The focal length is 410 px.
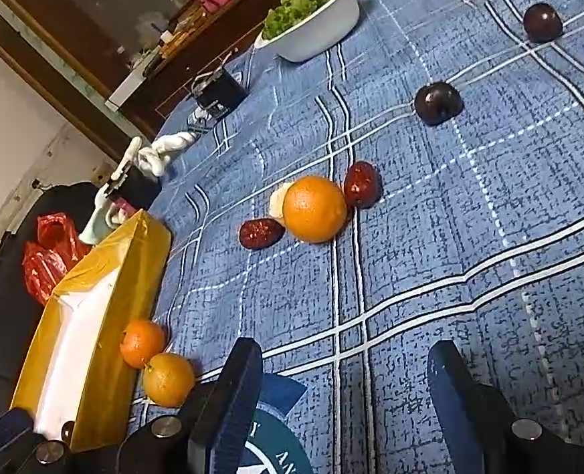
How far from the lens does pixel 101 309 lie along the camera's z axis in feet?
1.412

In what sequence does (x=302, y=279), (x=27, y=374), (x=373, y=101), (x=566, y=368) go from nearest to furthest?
(x=566, y=368)
(x=302, y=279)
(x=373, y=101)
(x=27, y=374)

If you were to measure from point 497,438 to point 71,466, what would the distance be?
9.1cm

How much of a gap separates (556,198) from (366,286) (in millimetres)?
96

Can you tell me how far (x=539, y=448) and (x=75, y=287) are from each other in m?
0.533

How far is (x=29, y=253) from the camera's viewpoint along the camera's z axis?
1.002m

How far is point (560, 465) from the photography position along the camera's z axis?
0.056 meters

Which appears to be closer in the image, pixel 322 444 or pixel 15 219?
pixel 322 444

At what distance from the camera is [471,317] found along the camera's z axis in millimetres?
144

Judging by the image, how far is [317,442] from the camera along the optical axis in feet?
0.516

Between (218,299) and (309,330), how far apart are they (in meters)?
0.096

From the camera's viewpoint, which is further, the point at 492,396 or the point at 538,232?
the point at 538,232

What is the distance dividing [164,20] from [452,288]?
1.621 m

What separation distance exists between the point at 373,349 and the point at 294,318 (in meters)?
0.057

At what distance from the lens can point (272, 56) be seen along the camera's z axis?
22.51 inches

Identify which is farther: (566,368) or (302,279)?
(302,279)

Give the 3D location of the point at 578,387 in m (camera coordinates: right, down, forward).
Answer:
(0.088, 0.048, 0.099)

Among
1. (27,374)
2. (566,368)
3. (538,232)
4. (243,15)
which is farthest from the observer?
(243,15)

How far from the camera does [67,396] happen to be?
36.7 cm

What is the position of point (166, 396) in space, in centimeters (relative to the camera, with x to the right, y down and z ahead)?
(-7.6, 9.3, 22.2)

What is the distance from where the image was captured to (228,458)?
8.4 centimetres

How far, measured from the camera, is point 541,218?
0.478 feet

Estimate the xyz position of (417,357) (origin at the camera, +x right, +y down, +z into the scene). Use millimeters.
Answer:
(48, 47, 150)
